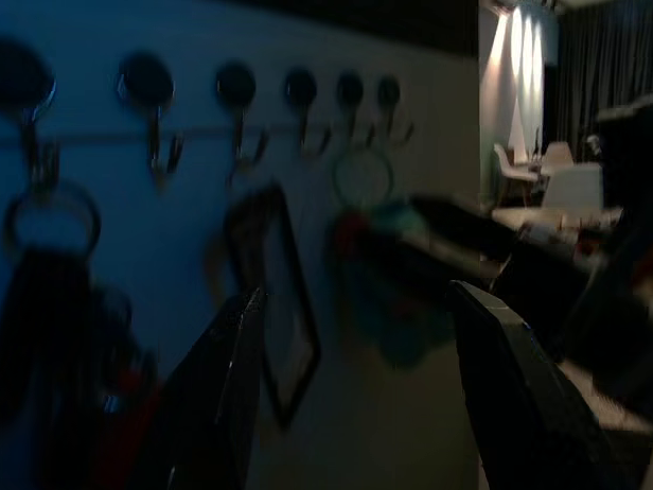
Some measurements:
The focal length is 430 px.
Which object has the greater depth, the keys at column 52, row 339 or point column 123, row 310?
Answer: Probably point column 123, row 310.
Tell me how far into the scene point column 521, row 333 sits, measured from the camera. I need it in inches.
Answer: 3.2 in.
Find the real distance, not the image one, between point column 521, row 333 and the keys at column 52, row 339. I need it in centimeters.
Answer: About 13.5 cm, straight-line.
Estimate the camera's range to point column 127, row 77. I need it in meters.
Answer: Looks like 0.152 m.
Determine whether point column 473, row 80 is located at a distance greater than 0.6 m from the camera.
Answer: no
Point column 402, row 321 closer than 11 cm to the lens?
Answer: no
